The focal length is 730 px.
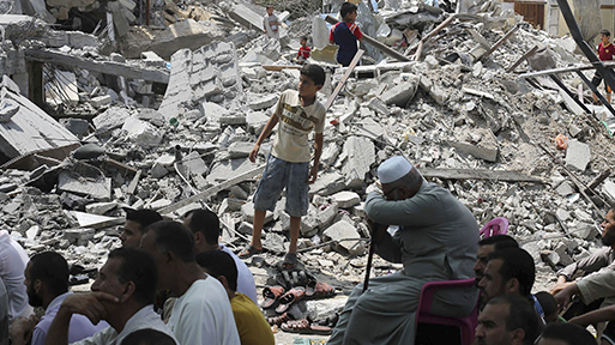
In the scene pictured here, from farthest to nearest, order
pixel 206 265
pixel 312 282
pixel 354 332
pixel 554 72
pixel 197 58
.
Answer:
pixel 197 58, pixel 554 72, pixel 312 282, pixel 354 332, pixel 206 265

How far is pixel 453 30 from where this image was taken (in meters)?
14.3

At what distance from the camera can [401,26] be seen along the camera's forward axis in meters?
15.3

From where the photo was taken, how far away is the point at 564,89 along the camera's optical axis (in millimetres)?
11007

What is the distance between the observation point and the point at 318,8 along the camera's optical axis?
32965 mm

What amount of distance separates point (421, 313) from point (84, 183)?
5.18 metres

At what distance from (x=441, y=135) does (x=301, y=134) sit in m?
3.05

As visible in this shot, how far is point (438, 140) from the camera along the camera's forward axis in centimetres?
883

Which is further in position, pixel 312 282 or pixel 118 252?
pixel 312 282

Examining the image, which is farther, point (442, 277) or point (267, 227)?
point (267, 227)

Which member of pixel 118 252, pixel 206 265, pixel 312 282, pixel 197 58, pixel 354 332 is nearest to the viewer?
pixel 118 252

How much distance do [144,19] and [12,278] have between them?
1817 centimetres

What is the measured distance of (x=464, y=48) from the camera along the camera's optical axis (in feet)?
43.7

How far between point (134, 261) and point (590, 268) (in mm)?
3481

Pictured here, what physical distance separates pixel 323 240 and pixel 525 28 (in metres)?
12.6

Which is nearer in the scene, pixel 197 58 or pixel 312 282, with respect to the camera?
pixel 312 282

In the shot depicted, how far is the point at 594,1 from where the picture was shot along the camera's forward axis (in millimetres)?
24395

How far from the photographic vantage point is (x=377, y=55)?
41.9 feet

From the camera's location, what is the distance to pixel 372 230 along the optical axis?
4429mm

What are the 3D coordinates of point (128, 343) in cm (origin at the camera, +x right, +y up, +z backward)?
(-59, -57, -244)

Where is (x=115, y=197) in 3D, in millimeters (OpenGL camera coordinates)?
(-2107, -270, -8099)

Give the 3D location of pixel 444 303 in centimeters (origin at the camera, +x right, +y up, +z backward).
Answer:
(74, -71, -393)

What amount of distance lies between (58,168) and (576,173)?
6081mm
